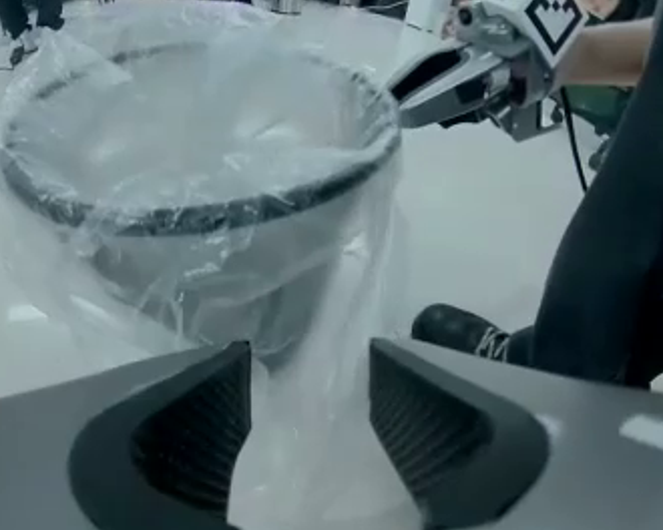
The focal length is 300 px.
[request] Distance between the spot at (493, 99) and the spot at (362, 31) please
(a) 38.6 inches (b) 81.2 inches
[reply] b
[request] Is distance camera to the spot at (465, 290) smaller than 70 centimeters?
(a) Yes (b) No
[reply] a
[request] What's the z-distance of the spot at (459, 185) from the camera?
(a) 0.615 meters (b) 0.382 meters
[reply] a
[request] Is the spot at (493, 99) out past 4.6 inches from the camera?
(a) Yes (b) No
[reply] a
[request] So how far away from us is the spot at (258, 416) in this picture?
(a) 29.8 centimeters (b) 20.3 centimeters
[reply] a
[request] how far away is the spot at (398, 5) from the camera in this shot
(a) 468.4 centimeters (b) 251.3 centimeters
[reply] b
